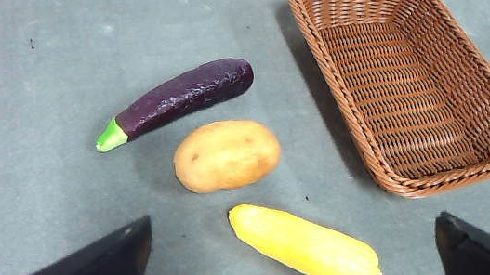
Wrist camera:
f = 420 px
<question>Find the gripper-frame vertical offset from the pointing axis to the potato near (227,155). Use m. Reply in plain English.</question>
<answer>The up/down offset of the potato near (227,155) from the tool axis, in the end effector's frame, is 0.064 m down.</answer>
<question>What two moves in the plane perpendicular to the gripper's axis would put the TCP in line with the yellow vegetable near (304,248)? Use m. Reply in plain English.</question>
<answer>The sideways and vertical offset from the gripper's axis to the yellow vegetable near (304,248) is 0.007 m right and 0.127 m down.</answer>
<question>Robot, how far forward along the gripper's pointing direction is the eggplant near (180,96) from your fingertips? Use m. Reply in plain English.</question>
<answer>The approach depth from the fingertips to the eggplant near (180,96) is about 0.285 m.</answer>
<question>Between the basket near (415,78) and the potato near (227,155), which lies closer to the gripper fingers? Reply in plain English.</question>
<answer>In the comparison of the basket near (415,78) and the potato near (227,155), the gripper's nearest is the potato.</answer>
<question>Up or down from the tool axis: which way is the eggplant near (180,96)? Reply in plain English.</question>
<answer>In the tool frame, the vertical direction toward the eggplant near (180,96) is down.</answer>
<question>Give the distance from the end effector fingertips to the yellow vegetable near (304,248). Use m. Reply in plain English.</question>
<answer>Measured at the fingertips, my distance to the yellow vegetable near (304,248) is 0.215 m.</answer>
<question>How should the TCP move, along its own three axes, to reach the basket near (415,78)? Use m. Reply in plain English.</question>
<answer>The TCP reaches the basket near (415,78) after a tool-frame translation of 0.148 m right, 0.037 m down and 0.405 m forward.</answer>
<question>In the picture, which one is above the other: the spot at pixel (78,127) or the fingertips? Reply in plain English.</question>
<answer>The spot at pixel (78,127) appears above the fingertips in the picture.</answer>
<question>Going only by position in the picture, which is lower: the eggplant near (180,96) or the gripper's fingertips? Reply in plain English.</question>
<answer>In the picture, the gripper's fingertips appear lower than the eggplant near (180,96).</answer>
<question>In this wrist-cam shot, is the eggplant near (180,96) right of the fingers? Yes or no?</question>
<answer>No</answer>
